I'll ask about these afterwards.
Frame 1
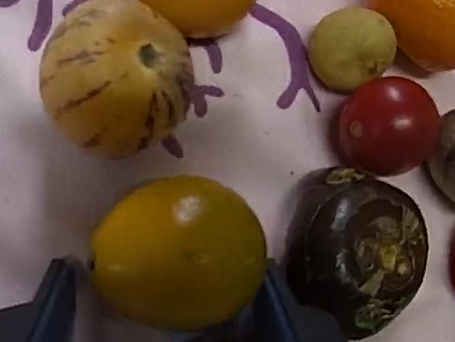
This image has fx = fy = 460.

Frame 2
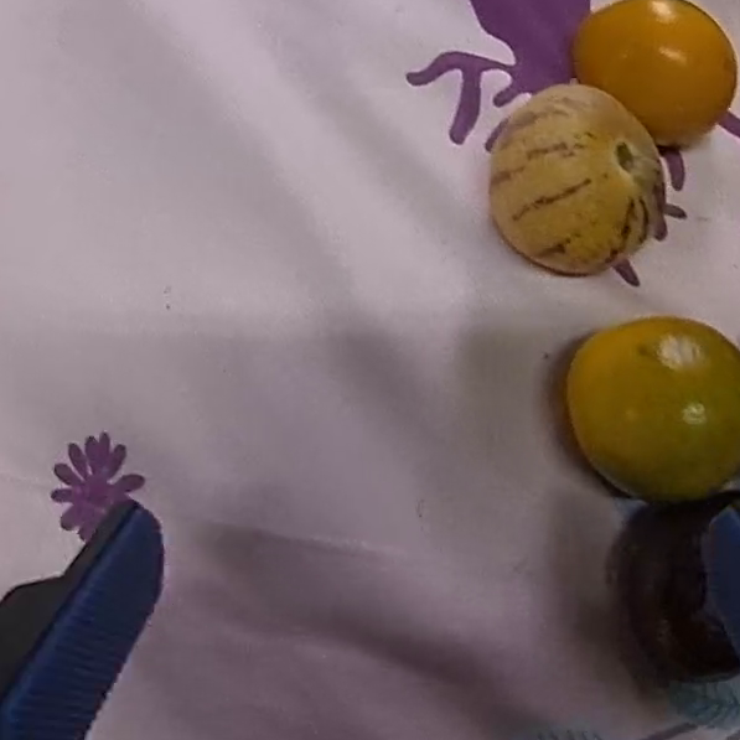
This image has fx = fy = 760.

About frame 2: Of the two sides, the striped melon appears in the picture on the right.
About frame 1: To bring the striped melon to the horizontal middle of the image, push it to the right.
